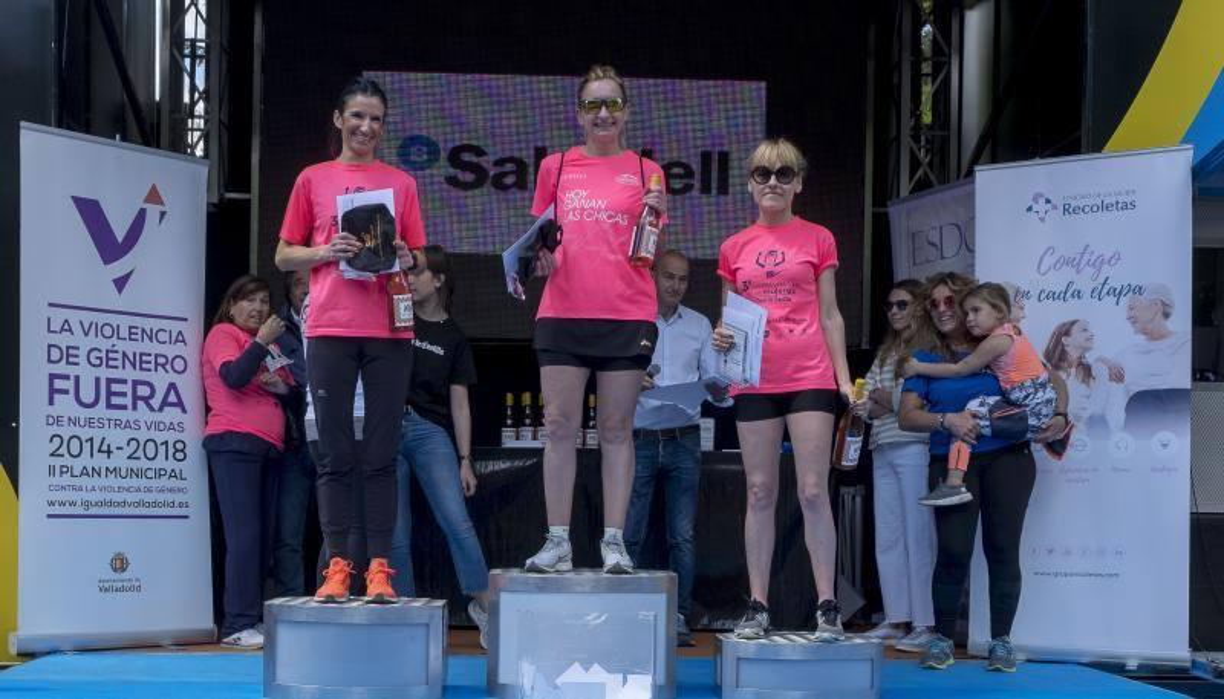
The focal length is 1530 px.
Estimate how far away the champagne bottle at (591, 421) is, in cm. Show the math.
Edges: (590, 393), (590, 449)
Real size ≈ 26.6 cm
Size in pixels = 449 - 393 = 56 px
Depth = focal length · real size / size in pixels = 1530 · 26.6 / 56 = 726.8 cm
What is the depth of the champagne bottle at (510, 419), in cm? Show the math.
Edges: (509, 392), (509, 446)
Real size ≈ 25.2 cm
Size in pixels = 446 - 392 = 54 px
Depth = focal length · real size / size in pixels = 1530 · 25.2 / 54 = 714.0 cm
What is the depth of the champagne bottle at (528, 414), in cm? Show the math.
Edges: (523, 391), (527, 442)
Real size ≈ 23.3 cm
Size in pixels = √((527 - 523)² + (442 - 391)²) = 51 px
Depth = focal length · real size / size in pixels = 1530 · 23.3 / 51 = 699.0 cm
